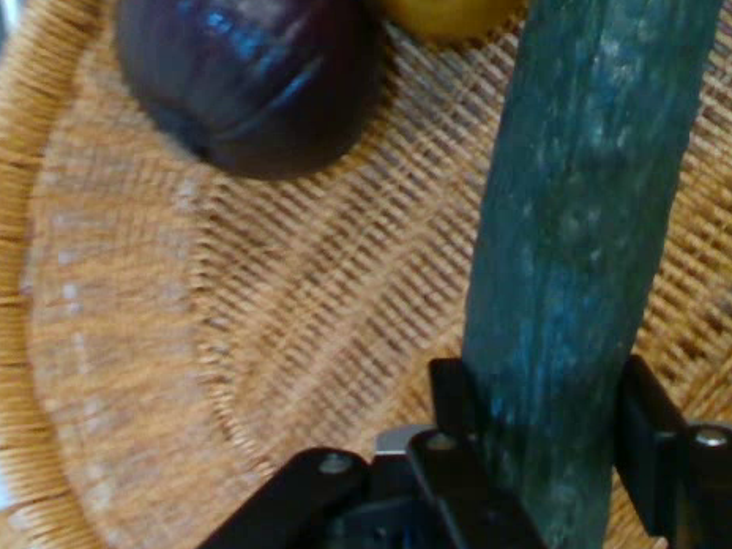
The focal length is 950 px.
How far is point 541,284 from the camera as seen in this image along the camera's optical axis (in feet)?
0.529

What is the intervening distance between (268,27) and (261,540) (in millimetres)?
166

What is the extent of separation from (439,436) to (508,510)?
0.029 metres

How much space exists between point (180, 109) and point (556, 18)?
0.140m

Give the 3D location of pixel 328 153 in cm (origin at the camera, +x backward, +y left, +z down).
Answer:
(-28.3, 1.1, -3.6)

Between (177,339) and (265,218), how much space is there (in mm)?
61

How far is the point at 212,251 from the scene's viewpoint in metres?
0.356

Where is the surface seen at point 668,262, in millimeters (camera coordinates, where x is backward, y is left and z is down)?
(-278, -87, -3)

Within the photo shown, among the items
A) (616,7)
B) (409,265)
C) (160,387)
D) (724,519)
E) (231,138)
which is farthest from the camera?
(160,387)

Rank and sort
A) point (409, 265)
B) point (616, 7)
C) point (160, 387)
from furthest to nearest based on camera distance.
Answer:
1. point (160, 387)
2. point (409, 265)
3. point (616, 7)

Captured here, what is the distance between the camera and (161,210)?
35.3 centimetres

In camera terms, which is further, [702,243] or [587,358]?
[702,243]

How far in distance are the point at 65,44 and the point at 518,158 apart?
0.609 feet

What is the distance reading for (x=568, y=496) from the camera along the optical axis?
170 millimetres

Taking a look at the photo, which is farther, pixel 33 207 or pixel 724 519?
pixel 33 207

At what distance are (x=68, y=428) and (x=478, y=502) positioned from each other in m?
0.258

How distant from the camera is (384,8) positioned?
26.8cm

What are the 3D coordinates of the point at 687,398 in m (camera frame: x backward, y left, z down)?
(-0.281, -0.093, 0.036)

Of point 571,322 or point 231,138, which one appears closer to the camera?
point 571,322

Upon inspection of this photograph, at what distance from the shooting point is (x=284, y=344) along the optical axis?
347mm

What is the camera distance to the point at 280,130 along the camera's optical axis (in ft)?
0.872

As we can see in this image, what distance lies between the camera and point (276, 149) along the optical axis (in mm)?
272

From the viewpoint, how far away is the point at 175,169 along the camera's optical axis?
34.7 cm
